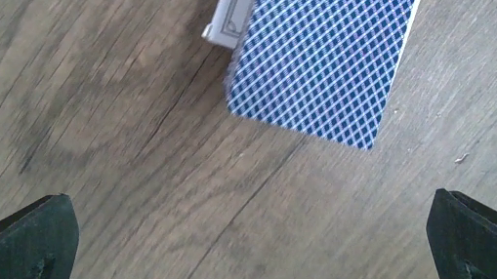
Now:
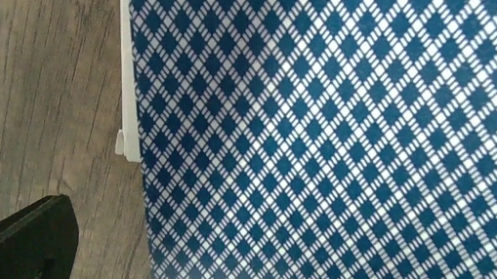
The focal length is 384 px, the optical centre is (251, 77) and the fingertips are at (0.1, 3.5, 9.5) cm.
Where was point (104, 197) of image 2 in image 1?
[162, 75]
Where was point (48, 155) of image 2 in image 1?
[133, 43]
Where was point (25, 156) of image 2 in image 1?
[117, 40]
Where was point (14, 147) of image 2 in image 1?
[111, 33]
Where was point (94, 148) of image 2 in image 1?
[166, 43]
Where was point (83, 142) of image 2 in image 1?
[160, 39]
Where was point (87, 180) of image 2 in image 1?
[154, 62]
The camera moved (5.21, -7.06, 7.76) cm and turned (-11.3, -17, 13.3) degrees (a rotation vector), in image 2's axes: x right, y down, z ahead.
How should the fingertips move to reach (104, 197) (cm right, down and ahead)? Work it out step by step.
Same point in image 1: (162, 75)
Lens distortion: small
With the camera's turn undone = (162, 75) rotated by (11.3, 17, -13.3) degrees = (269, 7)
Shift in y = 7 - 197 = -190 px
Pixels from centre = 7 - 77 = -70 px
Depth = (focal length * move down - pixels from centre * move ahead) / shift = (384 * (-7.06) - (-70) * 7.76) / (-190) = (-2711.04 - (-543.2)) / (-190) = -2167.84 / (-190) = 11.4 cm
Right of the camera = (x - centre x) * depth / focal length = (104 - 251) * 11.4 / 384 = -4.4 cm
Down from the camera = (y - centre y) * depth / focal length = (197 - 77) * 11.4 / 384 = 3.6 cm
Offset = (right, down, depth) - fingertips = (-4.4, 3.6, 11.4) - (0.1, 3.5, 9.5) = (-4.5, 0.1, 1.9) cm
Would the fingertips close on that exact spot? no
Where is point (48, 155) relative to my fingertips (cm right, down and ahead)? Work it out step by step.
Same point in image 1: (133, 43)
Lens distortion: small
With the camera's turn undone = (133, 43) rotated by (11.3, 17, -13.3) degrees = (235, -17)
Shift in x = 235 - 48 = 187 px
Pixels from centre = 235 - 251 = -16 px
Depth = (focal length * move right - pixels from centre * move ahead) / shift = (384 * 5.21 - (-16) * 7.76) / 187 = (2000.64 - (-124.16)) / 187 = 2124.8 / 187 = 11.4 cm
Right of the camera = (x - centre x) * depth / focal length = (48 - 251) * 11.4 / 384 = -6.0 cm
Down from the camera = (y - centre y) * depth / focal length = (155 - 77) * 11.4 / 384 = 2.3 cm
Offset = (right, down, depth) - fingertips = (-6.0, 2.3, 11.4) - (0.1, 3.5, 9.5) = (-6.1, -1.2, 1.9) cm
Would the fingertips close on that exact spot? no
